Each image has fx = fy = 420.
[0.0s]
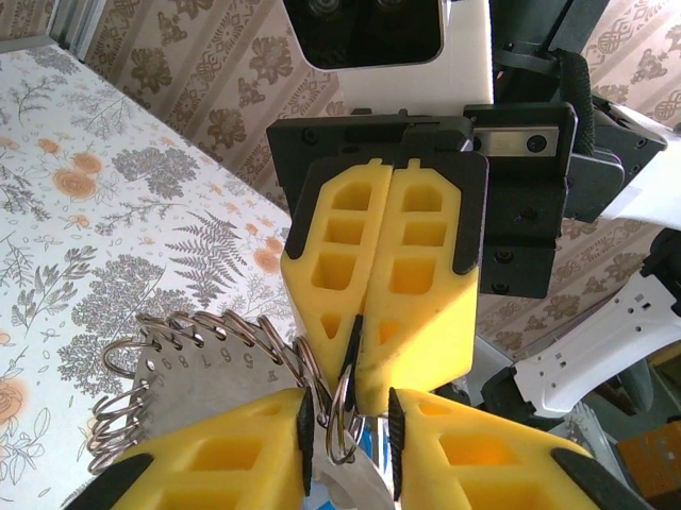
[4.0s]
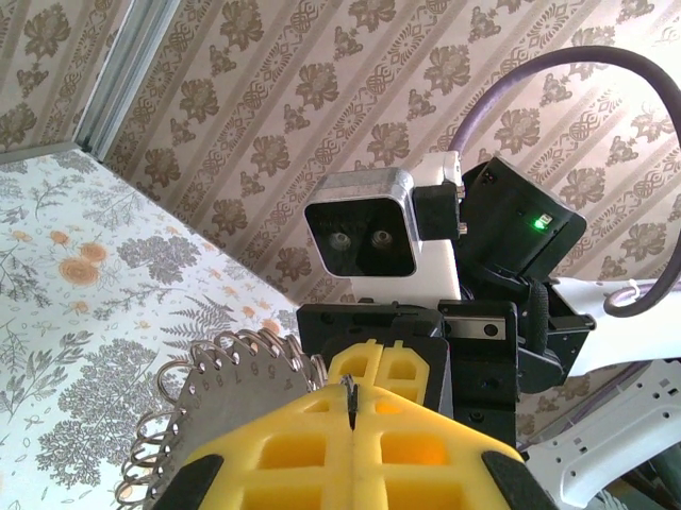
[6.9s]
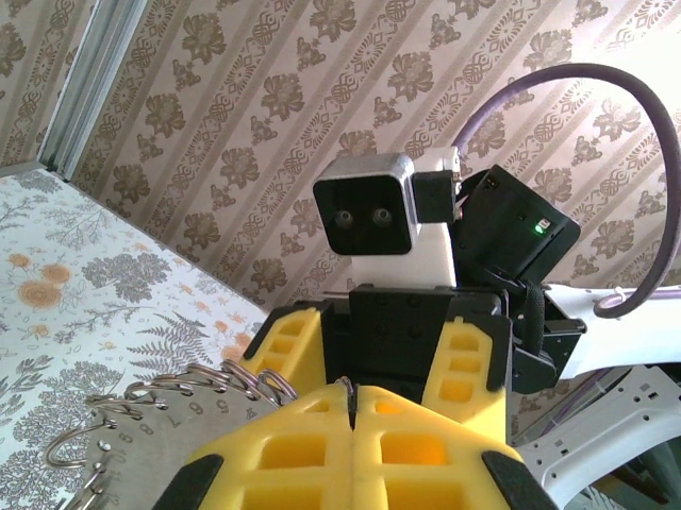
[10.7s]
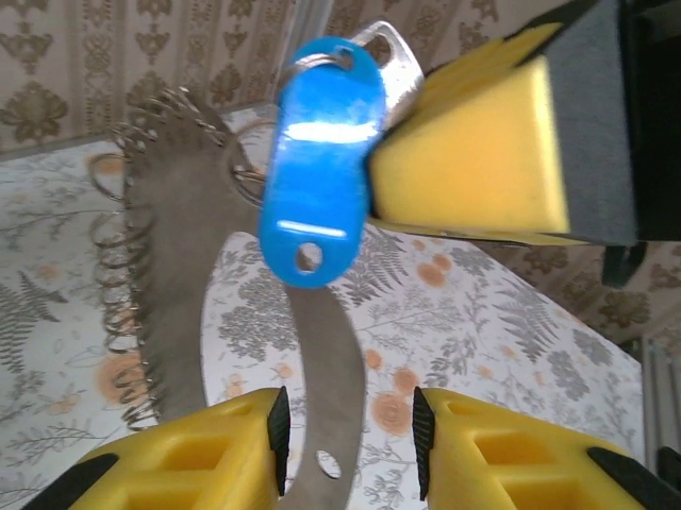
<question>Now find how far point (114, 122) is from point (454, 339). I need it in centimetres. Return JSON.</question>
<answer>{"result_cm": 50.6}</answer>
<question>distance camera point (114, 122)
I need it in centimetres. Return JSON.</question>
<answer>{"result_cm": 53.3}</answer>
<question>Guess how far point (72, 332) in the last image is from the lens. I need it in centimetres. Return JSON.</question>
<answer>{"result_cm": 31.8}</answer>
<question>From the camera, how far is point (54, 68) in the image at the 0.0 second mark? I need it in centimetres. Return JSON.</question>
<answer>{"result_cm": 53.4}</answer>
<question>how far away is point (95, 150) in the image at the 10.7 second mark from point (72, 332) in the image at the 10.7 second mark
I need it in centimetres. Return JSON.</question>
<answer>{"result_cm": 24.9}</answer>
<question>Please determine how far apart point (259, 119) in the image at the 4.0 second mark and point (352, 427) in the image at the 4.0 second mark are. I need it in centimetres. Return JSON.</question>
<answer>{"result_cm": 65.6}</answer>
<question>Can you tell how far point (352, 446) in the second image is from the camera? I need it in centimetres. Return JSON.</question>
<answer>{"result_cm": 6.6}</answer>
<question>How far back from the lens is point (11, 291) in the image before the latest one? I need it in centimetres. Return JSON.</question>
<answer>{"result_cm": 43.7}</answer>
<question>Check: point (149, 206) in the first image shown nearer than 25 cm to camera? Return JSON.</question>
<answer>{"result": false}</answer>
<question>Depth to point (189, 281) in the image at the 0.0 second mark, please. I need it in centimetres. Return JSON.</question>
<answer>{"result_cm": 45.7}</answer>
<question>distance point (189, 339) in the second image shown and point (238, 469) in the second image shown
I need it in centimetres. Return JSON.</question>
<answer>{"result_cm": 47.2}</answer>
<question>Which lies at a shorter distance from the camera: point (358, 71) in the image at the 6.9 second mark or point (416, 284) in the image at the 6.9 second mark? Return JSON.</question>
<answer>{"result": "point (416, 284) in the image at the 6.9 second mark"}</answer>
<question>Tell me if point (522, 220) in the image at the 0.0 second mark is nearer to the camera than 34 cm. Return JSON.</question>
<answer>{"result": true}</answer>
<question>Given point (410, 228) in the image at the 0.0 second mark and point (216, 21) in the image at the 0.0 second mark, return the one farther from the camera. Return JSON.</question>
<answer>{"result": "point (216, 21) in the image at the 0.0 second mark"}</answer>
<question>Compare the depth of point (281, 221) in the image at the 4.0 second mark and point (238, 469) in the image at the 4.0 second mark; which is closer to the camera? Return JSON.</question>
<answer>{"result": "point (238, 469) in the image at the 4.0 second mark"}</answer>
